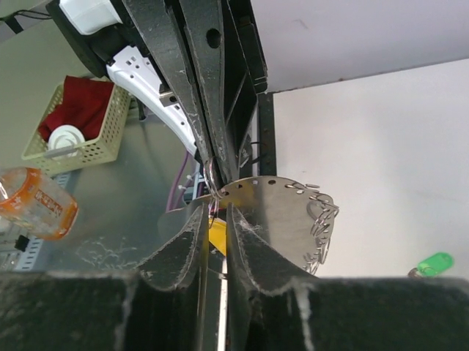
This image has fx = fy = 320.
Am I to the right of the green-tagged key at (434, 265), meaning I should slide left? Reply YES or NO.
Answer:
NO.
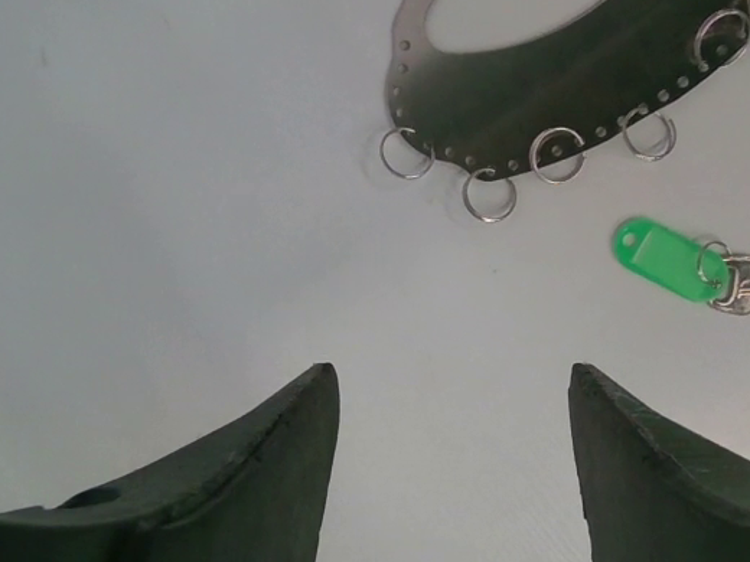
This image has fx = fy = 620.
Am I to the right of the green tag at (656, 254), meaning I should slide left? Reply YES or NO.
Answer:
NO.
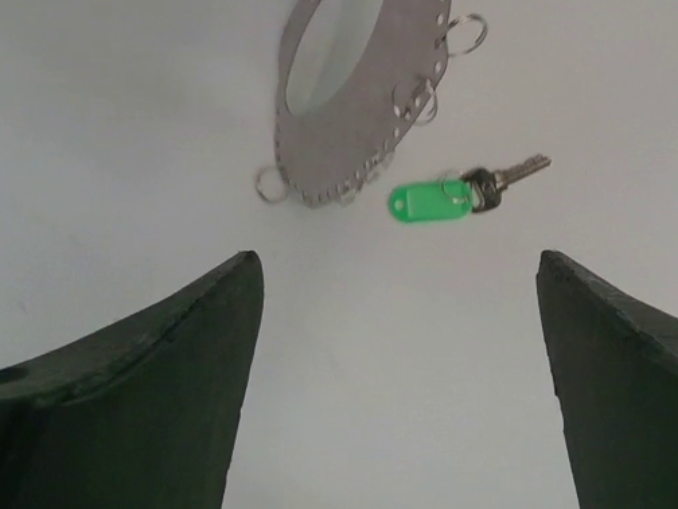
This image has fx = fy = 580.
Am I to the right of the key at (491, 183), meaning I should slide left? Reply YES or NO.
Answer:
NO.
